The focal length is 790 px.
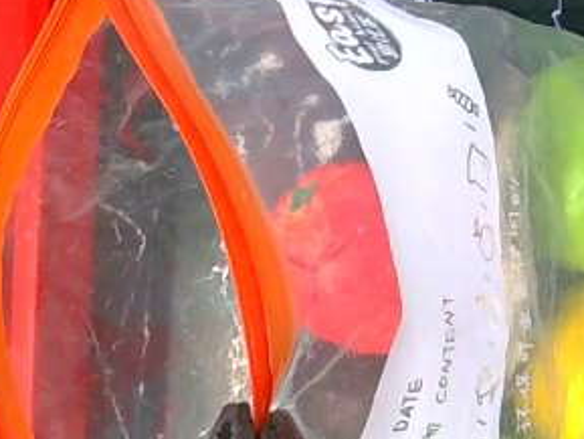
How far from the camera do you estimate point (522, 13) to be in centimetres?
36.1

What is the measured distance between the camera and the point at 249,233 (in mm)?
138

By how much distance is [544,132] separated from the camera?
27.7 centimetres

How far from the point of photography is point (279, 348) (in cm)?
13.8
